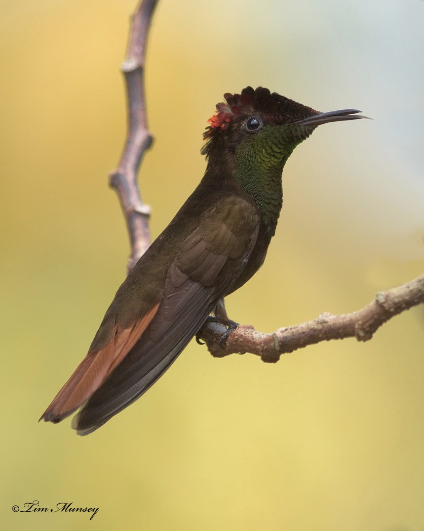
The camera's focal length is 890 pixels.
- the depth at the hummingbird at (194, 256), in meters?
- approx. 0.170 m
